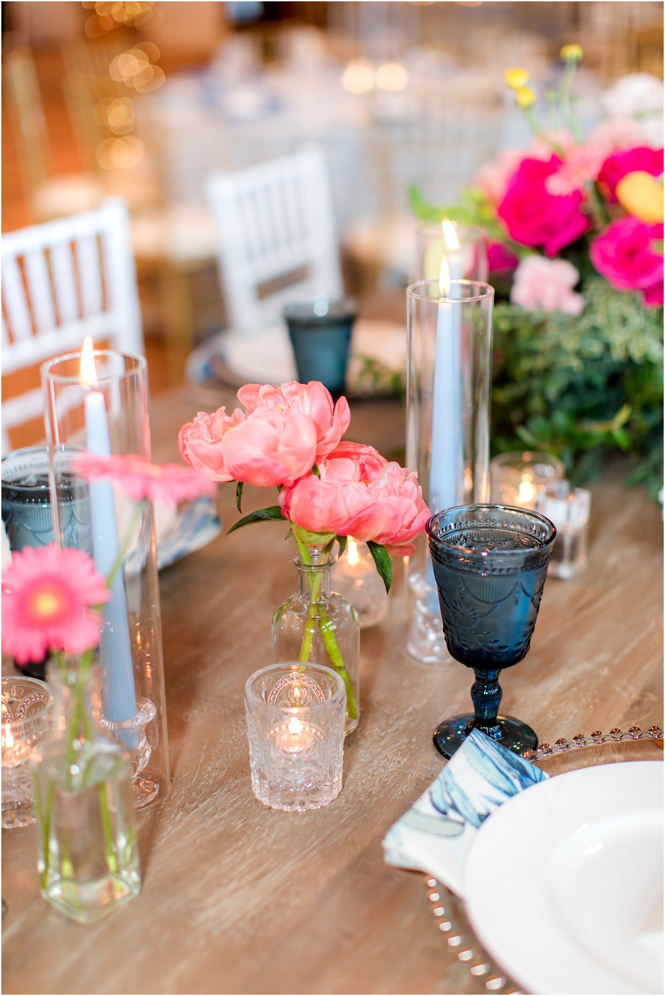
Operator: Which one is physically bigger: the glass hurricane cylinder at <117, 550>, or the small glass vase at <84, 802>?
Robot: The glass hurricane cylinder.
Operator: will need to grip the small glass vase at <84, 802>, how wide is it
Robot: About 0.054 m.
Operator: How much length does the clear votive candle holder at <295, 734> have?
Robot: About 0.094 m.
